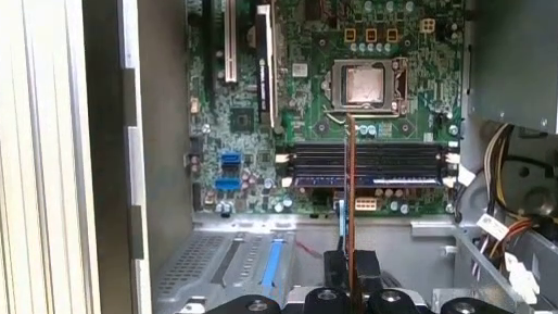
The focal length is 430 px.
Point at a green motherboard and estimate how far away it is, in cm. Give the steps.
Position in the image: (368, 35)
Endpoints: (187, 75), (460, 79)
Apparent span = √((460 - 187)² + (79 - 75)²) = 273 px
Physical span ≈ 24.3 cm
Distance from the camera = focal length × physical span / apparent span = 430 × 24.3 / 273 = 38.3 cm
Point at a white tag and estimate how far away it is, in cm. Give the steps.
Position in the image: (489, 223)
Endpoints: (480, 218), (505, 235)
Apparent span = √((505 - 480)² + (235 - 218)²) = 30 px
Physical span ≈ 2.5 cm
Distance from the camera = focal length × physical span / apparent span = 430 × 2.5 / 30 = 35.8 cm
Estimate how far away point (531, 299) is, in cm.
27.8
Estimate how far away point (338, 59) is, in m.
0.380
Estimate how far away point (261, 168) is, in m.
0.393
